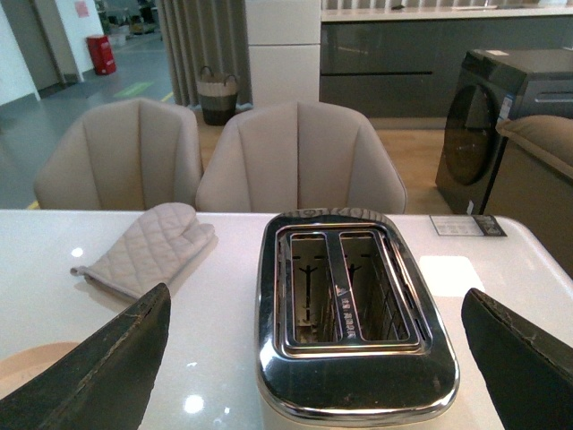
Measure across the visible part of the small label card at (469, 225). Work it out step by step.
Actual size ≈ 13.6 cm
Edges: (434, 225), (500, 225)
Size in the image = 500 − 434 = 66 px
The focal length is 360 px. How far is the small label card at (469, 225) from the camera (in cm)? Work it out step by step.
Depth = focal length × actual size ÷ size in the image = 360 × 13.6 ÷ 66 = 74.2 cm
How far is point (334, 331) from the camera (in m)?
0.311
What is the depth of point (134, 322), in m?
0.081
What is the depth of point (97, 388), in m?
0.067
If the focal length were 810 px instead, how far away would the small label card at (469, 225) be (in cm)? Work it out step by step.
Depth = focal length × actual size ÷ size in the image = 810 × 13.6 ÷ 66 = 166.9 cm
